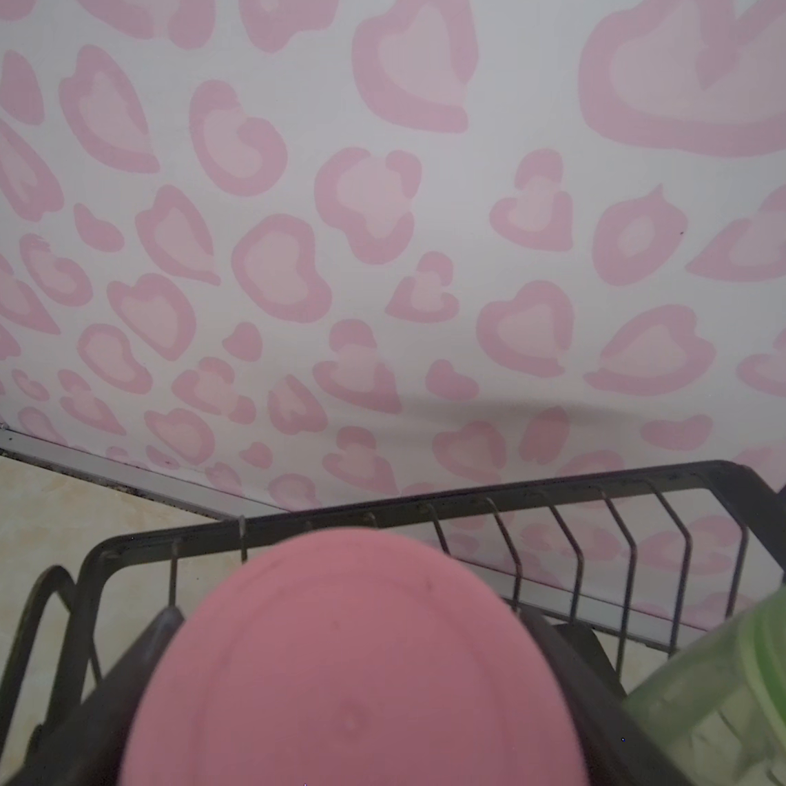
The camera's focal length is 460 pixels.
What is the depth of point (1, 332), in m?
0.42
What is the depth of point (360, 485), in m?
0.42
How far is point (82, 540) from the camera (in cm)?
42.5
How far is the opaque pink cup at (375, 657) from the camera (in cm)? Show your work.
Physical size ≈ 5.8 cm
Endpoints: (162, 657), (542, 657)
Size in pixels = 542 - 162 = 380 px
Distance = focal length * physical size / size in pixels = 460 * 5.8 / 380 = 7.0 cm
